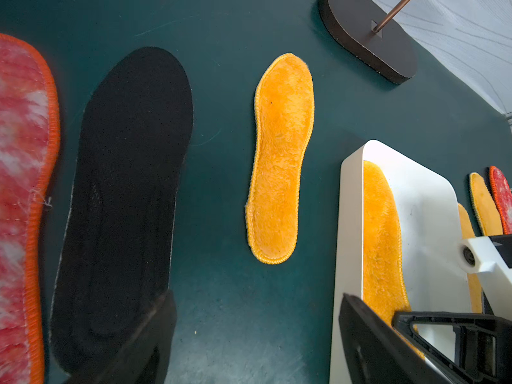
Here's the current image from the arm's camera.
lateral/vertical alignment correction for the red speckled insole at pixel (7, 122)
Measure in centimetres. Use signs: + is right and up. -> (-16.7, 6.0)
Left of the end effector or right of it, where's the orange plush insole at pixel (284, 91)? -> right
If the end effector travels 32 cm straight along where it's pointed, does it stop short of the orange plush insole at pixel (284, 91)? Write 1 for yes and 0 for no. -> 0
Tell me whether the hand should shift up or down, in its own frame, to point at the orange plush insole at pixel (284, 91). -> up
